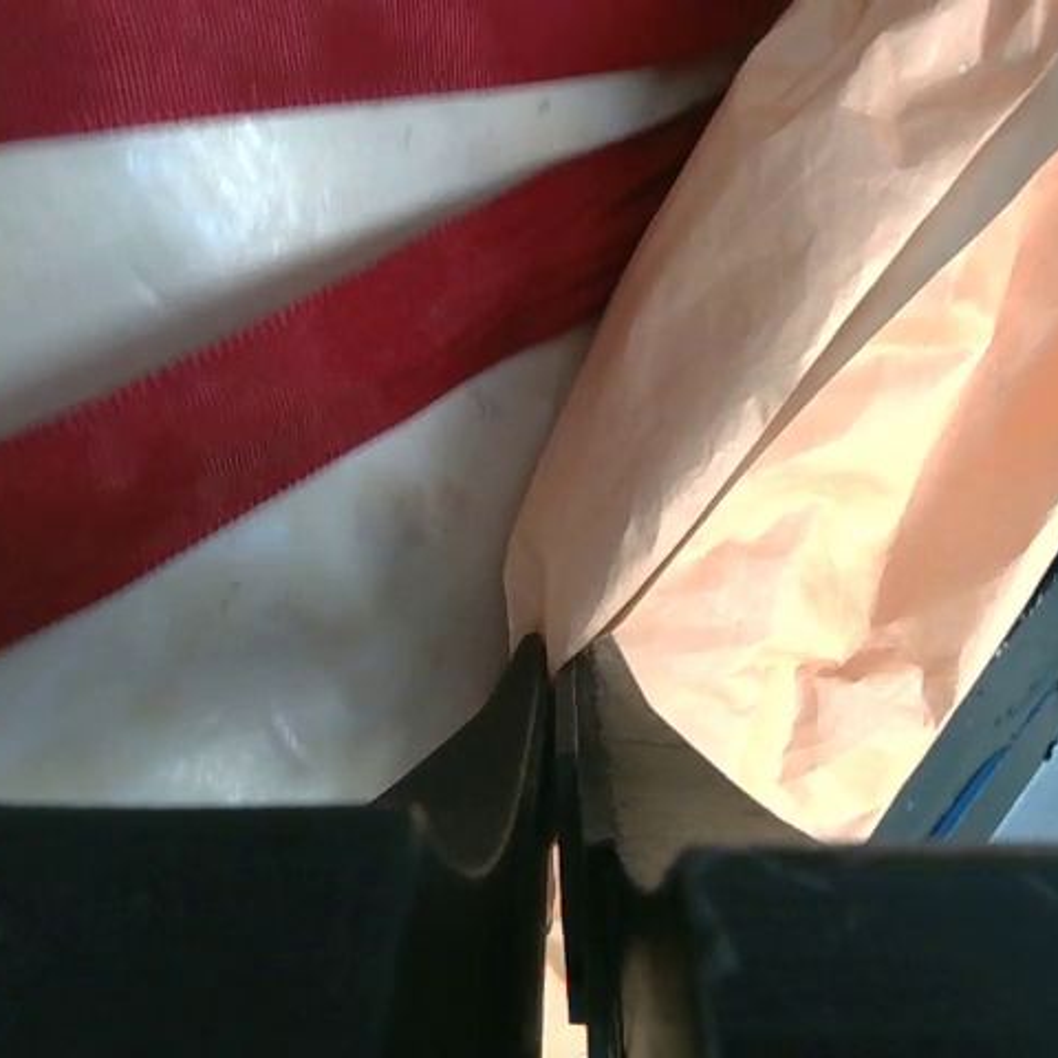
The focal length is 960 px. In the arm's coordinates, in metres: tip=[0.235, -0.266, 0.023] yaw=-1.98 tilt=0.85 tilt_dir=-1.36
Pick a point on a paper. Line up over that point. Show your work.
Paper: pixel (913, 347)
Where the gripper would land: (523, 626)
Error right in the picture: about 0.094 m
Error up in the picture: about 0.034 m
Picture right, in the arm's axes = (cos(yaw), sin(yaw)) = (cos(-1.98), sin(-1.98)) = (-0.398, -0.917)
Picture up, in the arm's axes = (-sin(yaw), cos(yaw)) = (0.917, -0.398)
Move = error right * picture right + error up * picture up = 0.094 * (-0.398, -0.917) + 0.034 * (0.917, -0.398) = (-0.006, -0.100) m
Goal = tip + move = (0.235, -0.266) + (-0.006, -0.100) = (0.229, -0.366) m
Distance to move = sqrt((-0.006)^2 + (-0.100)^2) = 0.100 m
Lined up before moving (within 0.02 m)? 0.100 >= 0.02, so no
